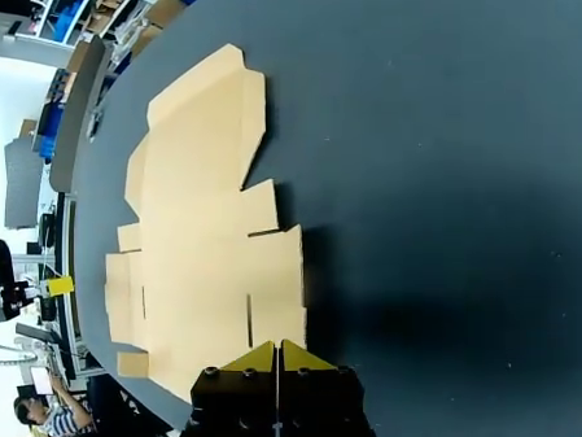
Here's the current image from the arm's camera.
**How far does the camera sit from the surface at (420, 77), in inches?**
Approximately 6.1 inches.

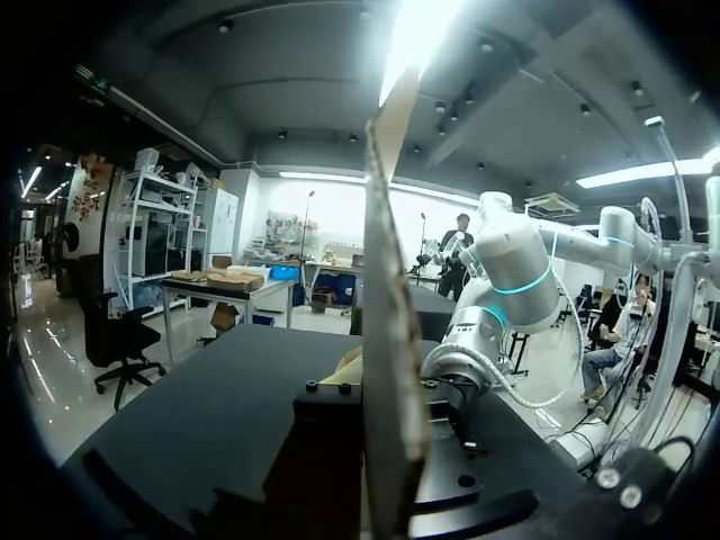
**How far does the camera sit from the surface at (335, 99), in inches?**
Approximately 104.1 inches.

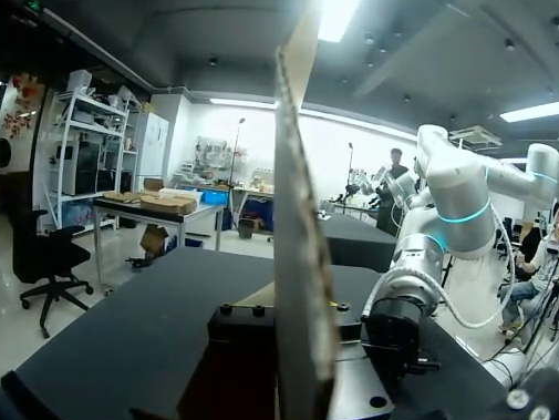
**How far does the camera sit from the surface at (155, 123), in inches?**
Approximately 133.0 inches.

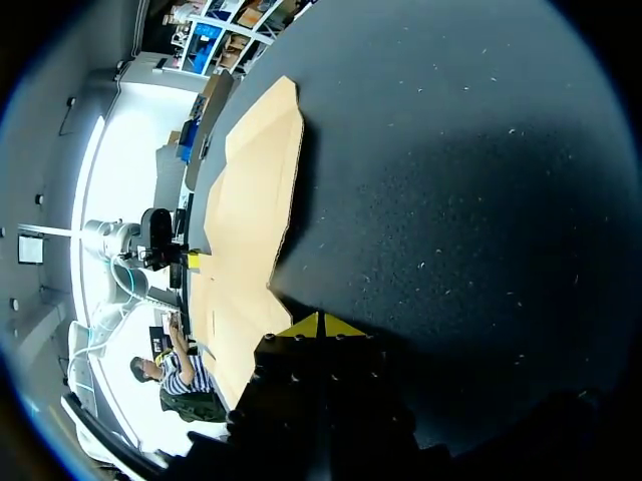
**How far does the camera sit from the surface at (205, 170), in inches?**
Approximately 19.7 inches.

